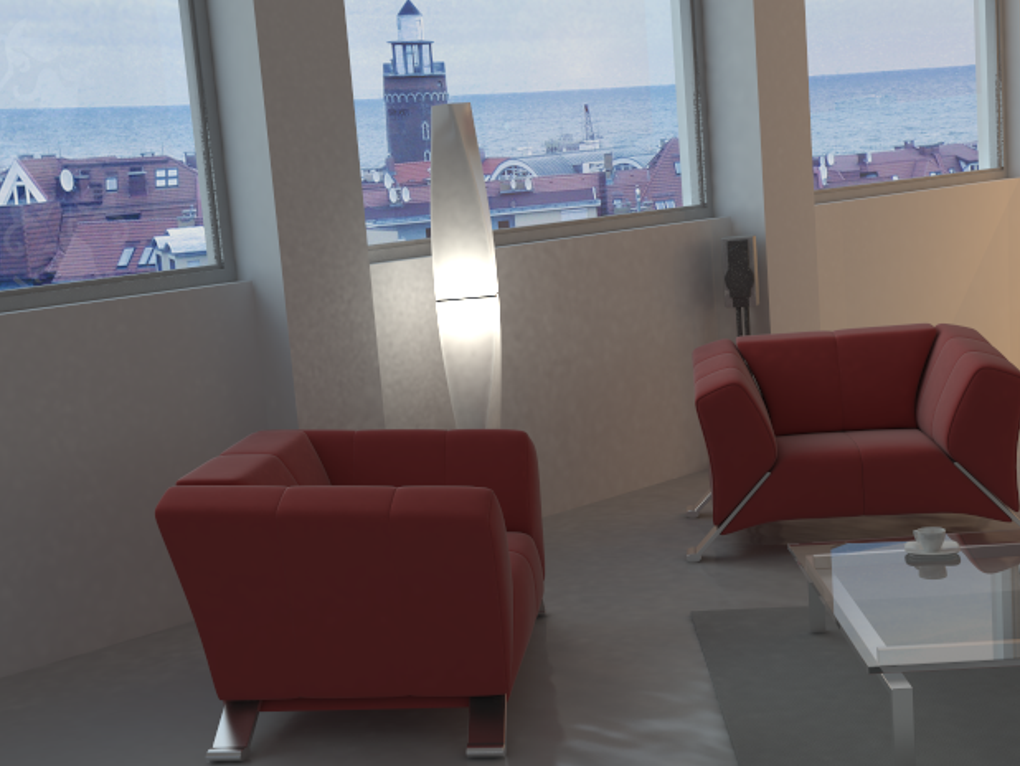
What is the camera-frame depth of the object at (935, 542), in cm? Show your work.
Edge pixels: (905, 545), (959, 549)
True size across the view ≈ 15.8 cm
Apparent size = sqrt((959 - 905)^2 + (549 - 545)^2) = 54 px
Focal length ≈ 1460 px
Depth = focal length * true size / apparent size = 1460 * 15.8 / 54 = 427.2 cm
